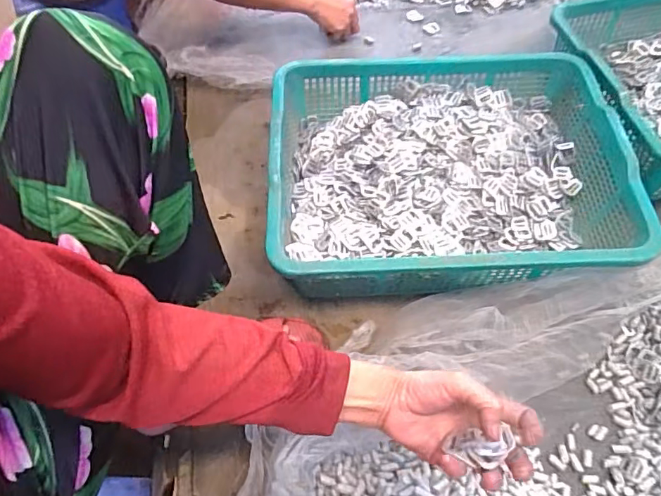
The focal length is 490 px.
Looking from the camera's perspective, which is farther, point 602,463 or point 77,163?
point 602,463

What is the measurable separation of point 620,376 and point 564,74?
46.9 centimetres

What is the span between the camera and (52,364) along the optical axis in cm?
27.3

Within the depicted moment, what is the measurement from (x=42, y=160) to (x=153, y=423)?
19.2 cm

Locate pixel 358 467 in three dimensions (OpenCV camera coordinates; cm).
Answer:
(3.0, 23.6, 51.9)

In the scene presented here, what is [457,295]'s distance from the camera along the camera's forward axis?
655mm

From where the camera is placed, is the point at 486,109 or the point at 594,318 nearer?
the point at 594,318

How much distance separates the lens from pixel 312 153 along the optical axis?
2.610 feet

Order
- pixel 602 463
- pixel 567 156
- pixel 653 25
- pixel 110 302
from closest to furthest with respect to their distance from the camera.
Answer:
pixel 110 302, pixel 602 463, pixel 567 156, pixel 653 25

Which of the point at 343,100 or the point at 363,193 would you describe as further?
the point at 343,100

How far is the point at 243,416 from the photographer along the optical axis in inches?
14.61

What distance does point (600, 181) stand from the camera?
703mm

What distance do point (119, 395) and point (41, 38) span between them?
23.6 centimetres

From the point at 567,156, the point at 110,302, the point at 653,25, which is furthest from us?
the point at 653,25

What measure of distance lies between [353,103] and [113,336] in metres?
0.623

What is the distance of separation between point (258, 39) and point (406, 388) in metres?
0.794

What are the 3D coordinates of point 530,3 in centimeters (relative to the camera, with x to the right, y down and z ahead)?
(43.7, -53.2, 107.6)

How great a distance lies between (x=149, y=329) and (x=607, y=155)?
0.660m

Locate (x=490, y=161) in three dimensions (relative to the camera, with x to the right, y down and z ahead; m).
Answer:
(0.235, -0.126, 0.716)

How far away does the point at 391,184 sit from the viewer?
66.8 cm

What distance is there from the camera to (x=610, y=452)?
1.837ft

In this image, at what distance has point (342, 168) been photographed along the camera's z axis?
2.370 ft

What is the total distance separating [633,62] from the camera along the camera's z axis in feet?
3.048
